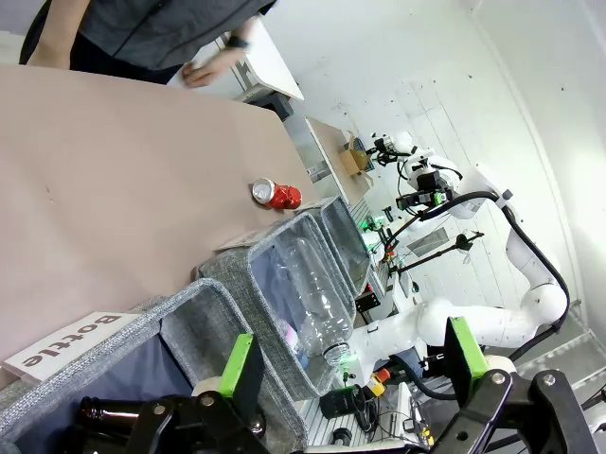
Could you tell me the width of the red can at pixel x=272, y=194? Roughly is fine.
=> 5 cm
What's the distance from my viewpoint to the red can at pixel x=272, y=194? Roughly is fine.
=> 66 cm
